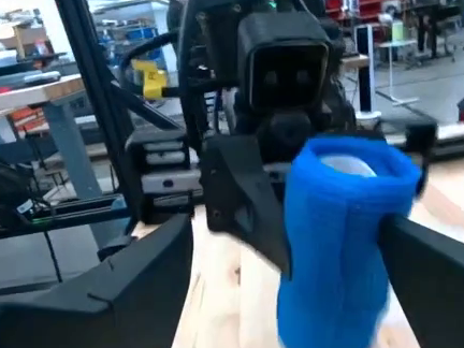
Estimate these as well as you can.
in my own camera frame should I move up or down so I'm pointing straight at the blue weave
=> Move the hand down.
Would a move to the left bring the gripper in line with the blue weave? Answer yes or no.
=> No
